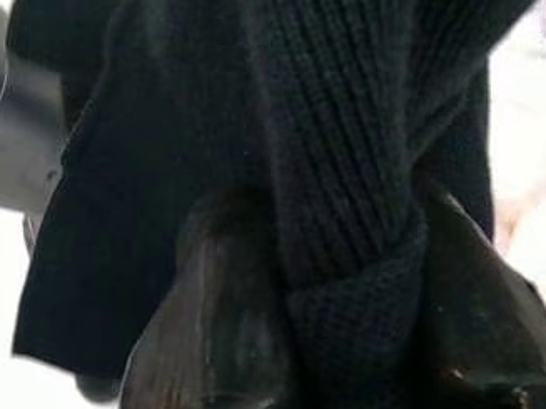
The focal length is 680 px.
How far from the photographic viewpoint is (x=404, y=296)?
6.1 centimetres

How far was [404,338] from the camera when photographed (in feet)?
0.201

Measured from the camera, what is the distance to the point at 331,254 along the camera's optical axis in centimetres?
6.2

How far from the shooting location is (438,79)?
68 mm

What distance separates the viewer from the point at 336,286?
0.199 ft

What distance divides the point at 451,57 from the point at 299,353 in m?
0.032

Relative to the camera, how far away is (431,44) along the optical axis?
6.5 centimetres

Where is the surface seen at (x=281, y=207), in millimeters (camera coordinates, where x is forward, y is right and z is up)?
(64, 1, 0)

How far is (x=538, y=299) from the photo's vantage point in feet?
0.217

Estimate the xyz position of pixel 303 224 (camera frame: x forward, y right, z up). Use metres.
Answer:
(0.062, 0.003, -0.002)

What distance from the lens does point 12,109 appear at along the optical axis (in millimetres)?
280

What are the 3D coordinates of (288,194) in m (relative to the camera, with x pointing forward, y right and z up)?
(0.062, 0.001, 0.001)

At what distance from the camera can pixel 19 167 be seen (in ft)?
0.994
